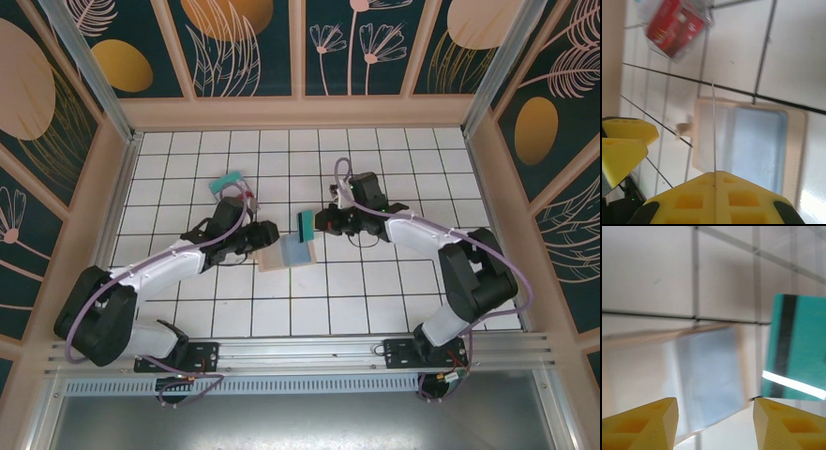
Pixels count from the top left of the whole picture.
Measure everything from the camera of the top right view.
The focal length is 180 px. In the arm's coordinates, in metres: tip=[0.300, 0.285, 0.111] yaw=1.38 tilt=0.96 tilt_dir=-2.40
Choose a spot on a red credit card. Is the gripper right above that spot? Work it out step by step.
Red credit card: at (674, 26)
Spot straight below the gripper: (802, 155)
Error right in the image ≈ -0.151 m
Error up in the image ≈ 0.163 m
Image right, in the arm's axes = (cos(yaw), sin(yaw)) = (cos(1.38), sin(1.38)) = (0.190, 0.982)
Image up, in the arm's axes = (-sin(yaw), cos(yaw)) = (-0.982, 0.190)
Move = error right × image right + error up × image up = -0.151 × (0.190, 0.982) + 0.163 × (-0.982, 0.190) = (-0.189, -0.117) m
Target = tip + move = (0.300, 0.285) + (-0.189, -0.117) = (0.111, 0.168) m
Length of the move = √((-0.189)² + (-0.117)²) = 0.222 m
Lined up (within 0.02 m)? 0.222 ≥ 0.02, so no
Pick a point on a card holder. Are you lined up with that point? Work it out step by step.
Card holder: at (749, 144)
Spot straight below the gripper: (802, 155)
Error right in the image ≈ -0.051 m
Error up in the image ≈ 0.006 m
Image right, in the arm's axes = (cos(yaw), sin(yaw)) = (cos(1.38), sin(1.38)) = (0.190, 0.982)
Image up, in the arm's axes = (-sin(yaw), cos(yaw)) = (-0.982, 0.190)
Move = error right × image right + error up × image up = -0.051 × (0.190, 0.982) + 0.006 × (-0.982, 0.190) = (-0.016, -0.049) m
Target = tip + move = (0.300, 0.285) + (-0.016, -0.049) = (0.284, 0.236) m
Length of the move = √((-0.016)² + (-0.049)²) = 0.052 m
Lined up (within 0.02 m)? 0.052 ≥ 0.02, so no
